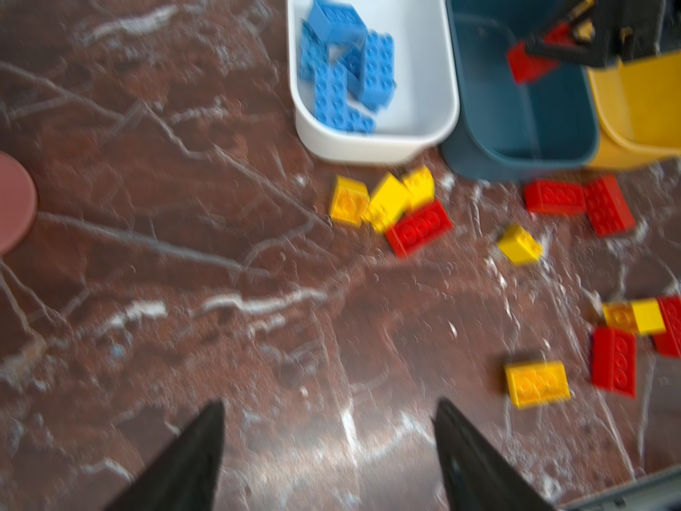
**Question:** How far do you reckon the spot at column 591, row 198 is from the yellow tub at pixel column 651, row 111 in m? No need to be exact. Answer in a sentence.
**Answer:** The spot at column 591, row 198 and the yellow tub at pixel column 651, row 111 are 0.16 meters apart.

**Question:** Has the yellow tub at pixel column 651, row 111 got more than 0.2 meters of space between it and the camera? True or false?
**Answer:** True

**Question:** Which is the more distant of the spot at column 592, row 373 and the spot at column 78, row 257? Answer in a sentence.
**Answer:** Between the spot at column 592, row 373 and the spot at column 78, row 257, the one lying at greater depth is the spot at column 592, row 373.

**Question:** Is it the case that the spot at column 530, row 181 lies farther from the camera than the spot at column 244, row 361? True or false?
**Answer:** True

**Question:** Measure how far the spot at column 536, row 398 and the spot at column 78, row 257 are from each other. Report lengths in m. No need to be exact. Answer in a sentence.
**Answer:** The Euclidean distance from the spot at column 536, row 398 to the spot at column 78, row 257 measures 0.45 meters.

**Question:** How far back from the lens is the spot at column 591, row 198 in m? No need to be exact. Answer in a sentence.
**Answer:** The range from the camera to the spot at column 591, row 198 is 0.37 meters.

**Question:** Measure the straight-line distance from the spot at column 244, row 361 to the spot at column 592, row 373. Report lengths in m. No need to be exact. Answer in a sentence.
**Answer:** The distance separating the spot at column 244, row 361 and the spot at column 592, row 373 is roughly 0.38 meters.

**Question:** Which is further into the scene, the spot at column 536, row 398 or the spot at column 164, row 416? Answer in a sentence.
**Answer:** Comparing how far the spot at column 536, row 398 and the spot at column 164, row 416 are from the camera, the farther is the spot at column 536, row 398.

